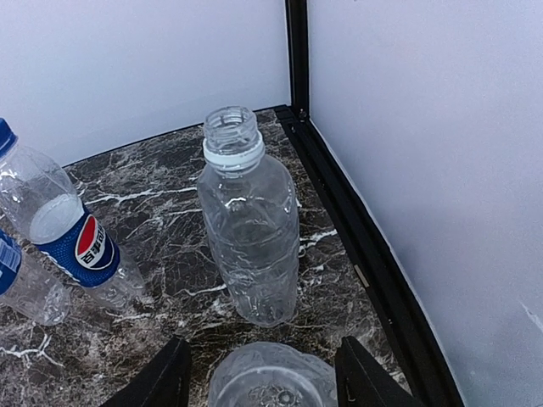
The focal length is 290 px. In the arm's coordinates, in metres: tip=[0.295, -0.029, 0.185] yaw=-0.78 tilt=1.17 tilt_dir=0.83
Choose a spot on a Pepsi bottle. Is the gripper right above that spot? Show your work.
Pepsi bottle: at (40, 201)
Spot straight below the gripper: (282, 391)
Offset right in the image ≈ -0.164 m
Offset up in the image ≈ 0.091 m
Image right, in the arm's axes = (cos(yaw), sin(yaw)) = (cos(-0.78), sin(-0.78)) = (0.711, -0.703)
Image up, in the arm's axes = (-sin(yaw), cos(yaw)) = (0.703, 0.711)
Move = offset right × image right + offset up × image up = -0.164 × (0.711, -0.703) + 0.091 × (0.703, 0.711) = (-0.053, 0.180) m
Target = tip + move = (0.295, -0.029) + (-0.053, 0.180) = (0.242, 0.151) m
Length of the move = √((-0.053)² + 0.180²) = 0.188 m
Lined up (within 0.02 m)? 0.188 ≥ 0.02, so no
